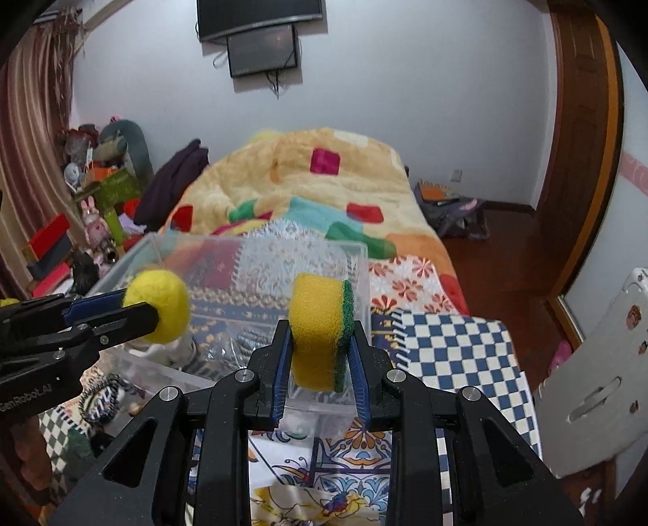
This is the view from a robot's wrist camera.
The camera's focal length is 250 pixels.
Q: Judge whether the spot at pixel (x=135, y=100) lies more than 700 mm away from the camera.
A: yes
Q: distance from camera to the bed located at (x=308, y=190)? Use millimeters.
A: about 598 mm
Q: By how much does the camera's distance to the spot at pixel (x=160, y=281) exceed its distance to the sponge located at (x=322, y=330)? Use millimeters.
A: about 23 mm
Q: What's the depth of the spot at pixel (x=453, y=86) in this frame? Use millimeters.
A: about 1073 mm
